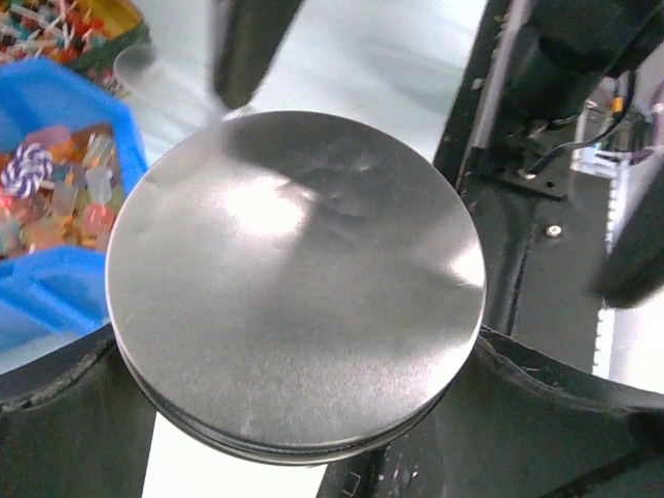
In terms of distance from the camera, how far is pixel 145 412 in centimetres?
11.1

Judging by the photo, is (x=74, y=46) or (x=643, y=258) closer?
(x=643, y=258)

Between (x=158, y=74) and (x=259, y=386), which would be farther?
(x=158, y=74)

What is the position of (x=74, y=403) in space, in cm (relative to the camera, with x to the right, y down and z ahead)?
(-4.6, 2.8, 7.7)

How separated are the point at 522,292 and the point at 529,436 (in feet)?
0.92

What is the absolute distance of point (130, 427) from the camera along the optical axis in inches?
3.99

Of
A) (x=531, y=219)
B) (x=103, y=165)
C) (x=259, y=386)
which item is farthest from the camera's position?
(x=531, y=219)

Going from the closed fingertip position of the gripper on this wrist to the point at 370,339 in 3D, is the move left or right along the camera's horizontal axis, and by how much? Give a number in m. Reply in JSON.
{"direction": "right", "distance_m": 0.019}

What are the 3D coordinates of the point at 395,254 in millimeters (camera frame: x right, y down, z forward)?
(14, 1, 97)

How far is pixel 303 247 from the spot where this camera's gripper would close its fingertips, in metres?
0.06

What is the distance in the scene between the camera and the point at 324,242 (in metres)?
0.10

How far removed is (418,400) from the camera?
84 mm

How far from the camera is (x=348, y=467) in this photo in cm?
28.8

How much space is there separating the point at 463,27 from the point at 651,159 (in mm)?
220

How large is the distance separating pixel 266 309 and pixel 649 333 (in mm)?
347

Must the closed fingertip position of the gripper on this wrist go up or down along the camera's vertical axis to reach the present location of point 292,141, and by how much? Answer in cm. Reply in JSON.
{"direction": "up", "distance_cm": 4.4}

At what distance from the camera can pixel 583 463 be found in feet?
0.21

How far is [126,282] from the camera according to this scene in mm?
87

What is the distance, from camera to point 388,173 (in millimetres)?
107

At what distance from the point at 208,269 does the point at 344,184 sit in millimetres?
37

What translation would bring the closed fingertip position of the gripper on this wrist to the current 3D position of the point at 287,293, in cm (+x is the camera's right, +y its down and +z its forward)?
(0.2, -0.9, -5.9)

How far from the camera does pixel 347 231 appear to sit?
0.10 meters

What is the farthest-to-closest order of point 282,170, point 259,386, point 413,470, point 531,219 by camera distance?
point 531,219
point 413,470
point 282,170
point 259,386

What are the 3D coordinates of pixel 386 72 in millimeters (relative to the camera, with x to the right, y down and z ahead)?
(52, -172, 437)

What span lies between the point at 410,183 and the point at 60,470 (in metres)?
0.09

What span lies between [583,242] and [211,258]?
0.35 m

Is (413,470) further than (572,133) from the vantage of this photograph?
No
